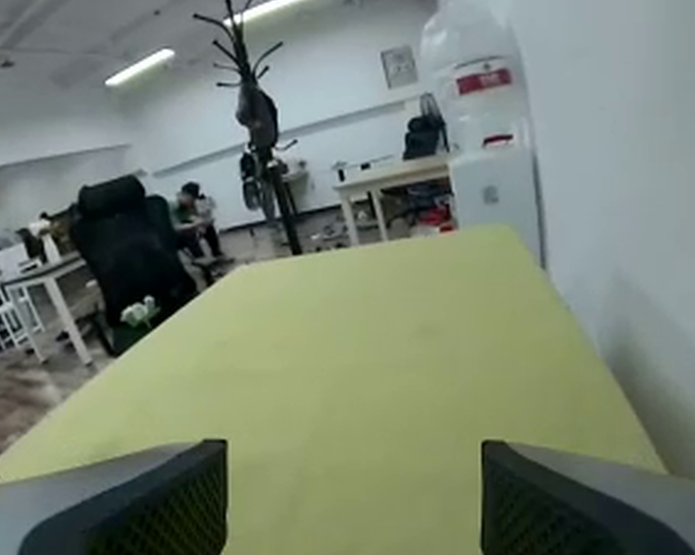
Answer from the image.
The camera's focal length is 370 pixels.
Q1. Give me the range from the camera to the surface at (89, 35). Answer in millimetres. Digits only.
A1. 3718

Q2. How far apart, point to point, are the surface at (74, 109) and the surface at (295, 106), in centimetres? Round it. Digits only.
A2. 342

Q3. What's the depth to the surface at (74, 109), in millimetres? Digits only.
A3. 4626

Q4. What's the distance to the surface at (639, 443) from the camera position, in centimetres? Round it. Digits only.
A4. 18

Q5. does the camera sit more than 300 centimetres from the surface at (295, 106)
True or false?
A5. true

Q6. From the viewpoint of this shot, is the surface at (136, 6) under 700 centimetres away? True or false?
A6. true

